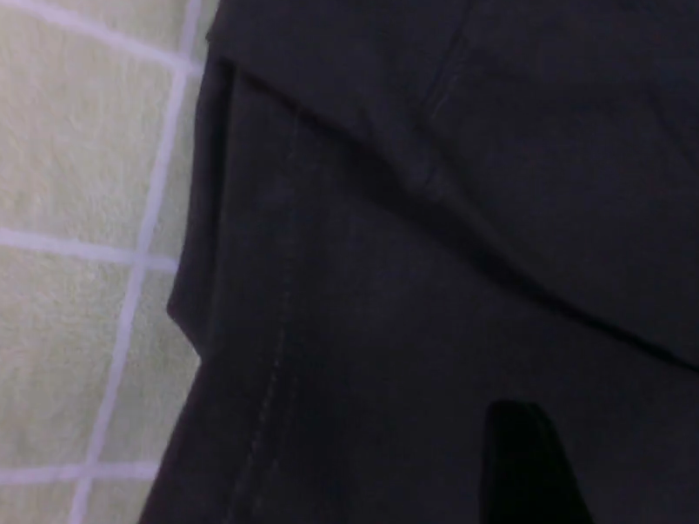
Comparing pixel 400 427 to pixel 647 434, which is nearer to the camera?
pixel 400 427

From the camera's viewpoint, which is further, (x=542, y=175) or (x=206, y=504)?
(x=542, y=175)

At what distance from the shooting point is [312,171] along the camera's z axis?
16.7 cm

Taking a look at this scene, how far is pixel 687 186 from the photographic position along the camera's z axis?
0.729ft

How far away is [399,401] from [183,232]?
0.062 m

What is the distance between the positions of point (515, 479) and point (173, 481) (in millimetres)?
81

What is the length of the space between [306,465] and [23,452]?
57 mm

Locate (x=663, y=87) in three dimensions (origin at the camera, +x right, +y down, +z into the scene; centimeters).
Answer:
(8.5, -4.8, 21.5)

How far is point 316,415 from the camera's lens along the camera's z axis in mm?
169

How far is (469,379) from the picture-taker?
0.614 ft

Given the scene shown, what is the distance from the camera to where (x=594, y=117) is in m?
0.208

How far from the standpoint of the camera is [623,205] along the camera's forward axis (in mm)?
212

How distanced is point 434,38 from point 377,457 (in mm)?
97

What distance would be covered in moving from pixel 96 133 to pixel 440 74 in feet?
0.262

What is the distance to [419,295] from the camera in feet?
0.586

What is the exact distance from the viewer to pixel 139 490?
0.494 feet

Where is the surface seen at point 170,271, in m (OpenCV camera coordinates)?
(-0.035, 0.002, 0.154)

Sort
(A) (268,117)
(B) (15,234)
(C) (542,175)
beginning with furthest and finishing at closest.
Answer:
(C) (542,175), (A) (268,117), (B) (15,234)

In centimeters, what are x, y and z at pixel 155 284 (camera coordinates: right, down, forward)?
(-3.8, 0.4, 15.2)

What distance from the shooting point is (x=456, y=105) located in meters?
0.186

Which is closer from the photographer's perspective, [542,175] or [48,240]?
[48,240]

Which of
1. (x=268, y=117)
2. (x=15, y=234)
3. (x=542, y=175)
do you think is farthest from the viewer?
(x=542, y=175)
